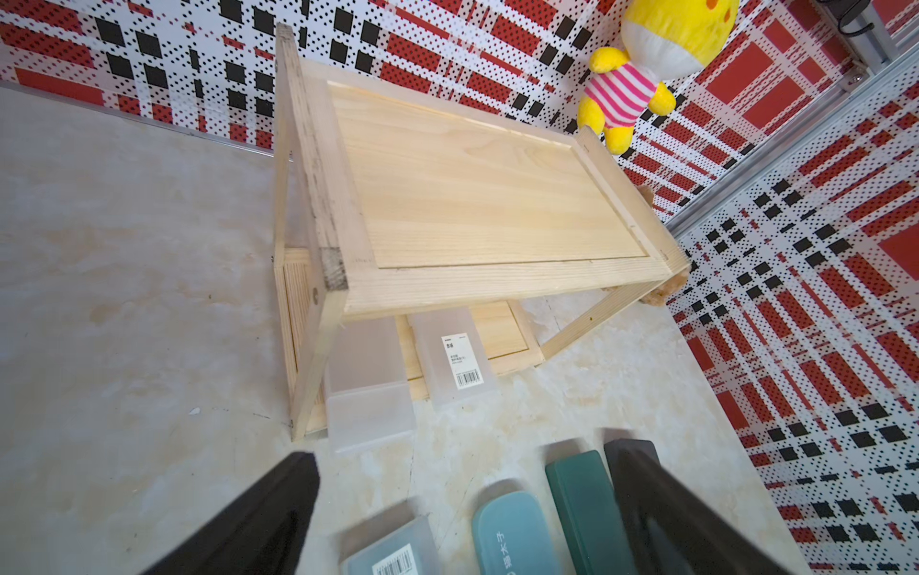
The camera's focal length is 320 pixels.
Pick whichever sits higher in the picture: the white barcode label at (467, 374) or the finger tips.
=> The white barcode label at (467, 374).
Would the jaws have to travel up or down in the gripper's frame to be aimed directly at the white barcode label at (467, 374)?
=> Down.
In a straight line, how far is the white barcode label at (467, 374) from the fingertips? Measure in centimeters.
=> About 24.8 centimeters.
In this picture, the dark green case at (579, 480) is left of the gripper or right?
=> Right.
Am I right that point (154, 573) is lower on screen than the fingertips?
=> Yes.
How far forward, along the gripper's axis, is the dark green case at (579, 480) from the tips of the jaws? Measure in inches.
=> About 6.7 inches.
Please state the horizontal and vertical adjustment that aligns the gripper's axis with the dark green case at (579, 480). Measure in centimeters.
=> Right by 13.1 centimeters / down by 26.4 centimeters.
